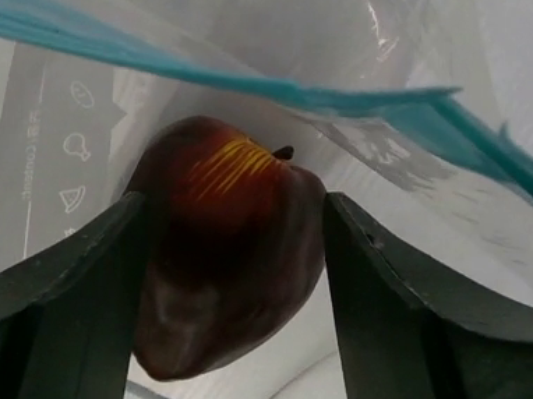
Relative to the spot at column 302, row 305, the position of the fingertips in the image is higher.
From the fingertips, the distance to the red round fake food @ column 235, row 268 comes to 1.8 cm.
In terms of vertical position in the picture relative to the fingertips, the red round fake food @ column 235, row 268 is further down.
